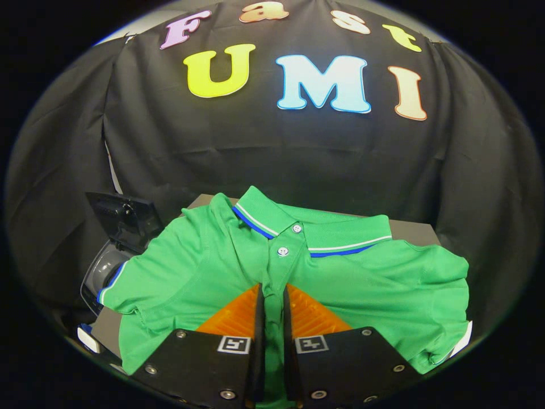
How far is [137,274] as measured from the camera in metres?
0.147

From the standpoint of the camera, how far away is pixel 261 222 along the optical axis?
21.3cm

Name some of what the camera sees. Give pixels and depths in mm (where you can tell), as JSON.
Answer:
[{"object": "grey table", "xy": [417, 233]}, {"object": "green polo shirt", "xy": [306, 272], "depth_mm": 156}, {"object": "washing machine", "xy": [105, 267]}]

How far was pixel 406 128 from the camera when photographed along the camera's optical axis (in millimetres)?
534

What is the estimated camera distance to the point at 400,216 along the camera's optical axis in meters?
0.747

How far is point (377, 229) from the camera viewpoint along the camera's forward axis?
18.8 cm

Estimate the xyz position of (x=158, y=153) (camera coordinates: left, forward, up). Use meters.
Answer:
(0.544, 0.739, 0.287)

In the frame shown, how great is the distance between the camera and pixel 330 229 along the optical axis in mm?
200

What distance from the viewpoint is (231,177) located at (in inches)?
32.43

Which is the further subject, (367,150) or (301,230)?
(367,150)

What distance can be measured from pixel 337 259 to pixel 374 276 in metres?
0.042

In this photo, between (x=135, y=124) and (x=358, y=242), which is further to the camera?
(x=135, y=124)

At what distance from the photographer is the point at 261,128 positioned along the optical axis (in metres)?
0.696

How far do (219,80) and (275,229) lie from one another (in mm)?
774

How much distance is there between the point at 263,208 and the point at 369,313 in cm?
17.8

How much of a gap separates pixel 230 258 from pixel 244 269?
0.067 feet

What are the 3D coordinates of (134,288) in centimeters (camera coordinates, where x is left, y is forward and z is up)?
(14.2, 13.0, -9.5)

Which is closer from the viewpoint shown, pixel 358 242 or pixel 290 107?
pixel 358 242
